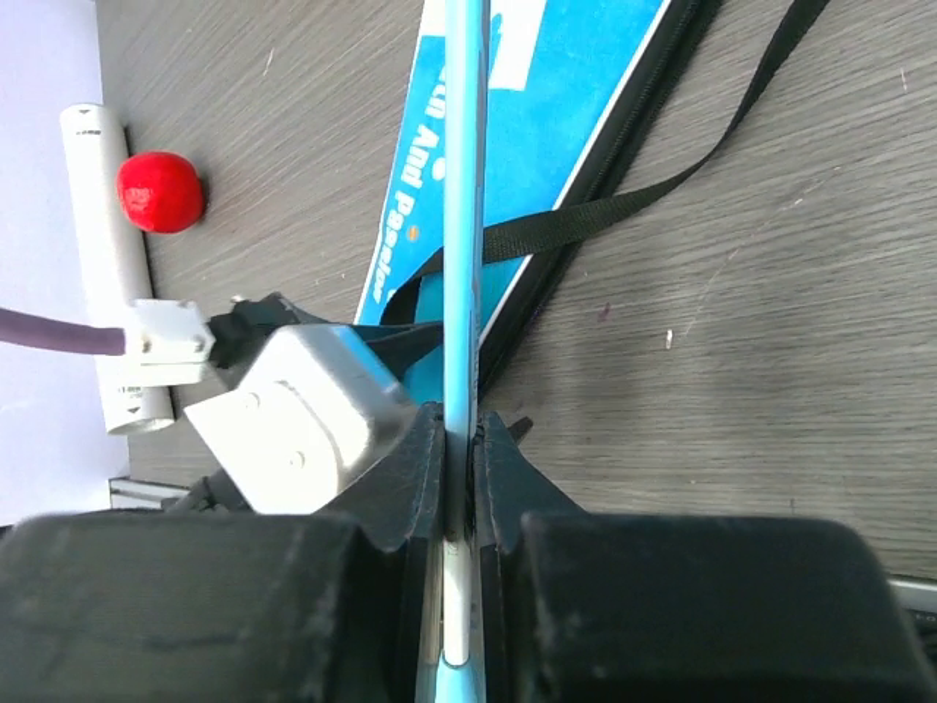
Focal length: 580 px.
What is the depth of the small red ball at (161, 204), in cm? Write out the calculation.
Actual span ≈ 7.3 cm
Opposite edges: (161, 153), (161, 232)
Span in the image = 232 − 153 = 79 px
Distance from the camera = focal length × actual span / span in the image = 580 × 7.3 / 79 = 53.6 cm
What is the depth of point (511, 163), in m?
0.278
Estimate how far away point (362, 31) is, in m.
0.399
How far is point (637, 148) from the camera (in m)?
0.264
